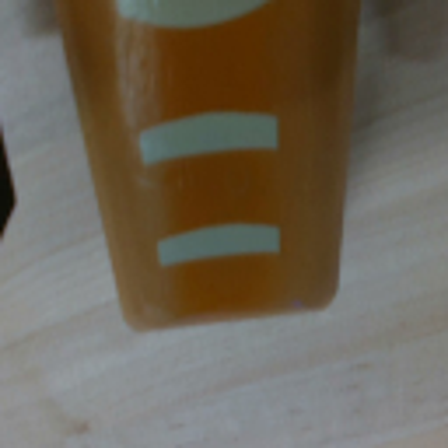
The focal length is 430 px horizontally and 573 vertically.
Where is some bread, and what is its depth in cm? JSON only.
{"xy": [229, 159], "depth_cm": 6.8}
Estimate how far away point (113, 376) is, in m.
0.130
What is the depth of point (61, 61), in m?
0.087
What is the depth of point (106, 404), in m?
0.135
